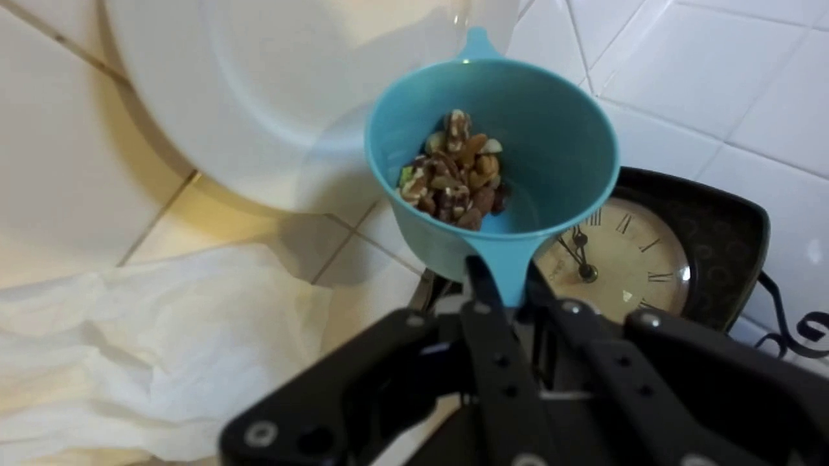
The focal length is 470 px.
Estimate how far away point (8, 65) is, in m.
0.171
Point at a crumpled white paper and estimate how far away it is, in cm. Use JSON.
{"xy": [168, 349], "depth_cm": 23.8}
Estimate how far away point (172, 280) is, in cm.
23.5
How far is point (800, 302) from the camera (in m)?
0.302
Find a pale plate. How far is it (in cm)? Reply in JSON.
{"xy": [260, 70], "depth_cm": 22.2}
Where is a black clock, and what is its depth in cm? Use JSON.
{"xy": [706, 252], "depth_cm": 30.3}
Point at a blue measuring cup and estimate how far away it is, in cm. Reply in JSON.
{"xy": [550, 140], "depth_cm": 20.8}
